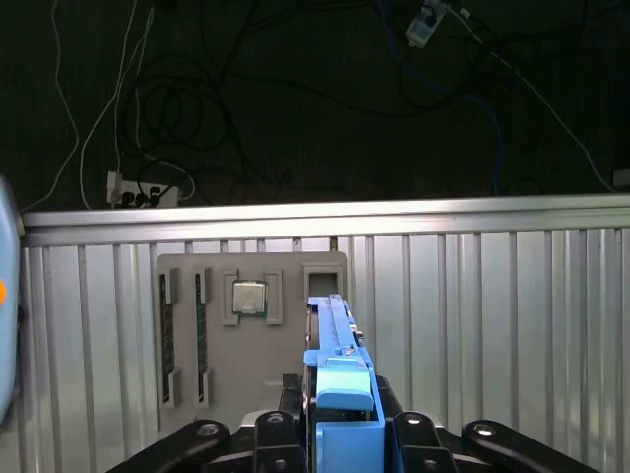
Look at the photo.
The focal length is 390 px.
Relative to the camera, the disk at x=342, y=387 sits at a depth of 12.2 centimetres.
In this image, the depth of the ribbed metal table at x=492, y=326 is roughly 43.5 centimetres.
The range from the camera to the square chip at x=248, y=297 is 41.1 centimetres.
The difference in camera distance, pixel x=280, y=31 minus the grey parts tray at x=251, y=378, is 82.0 centimetres.
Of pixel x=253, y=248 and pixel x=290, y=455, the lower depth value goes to pixel x=290, y=455.
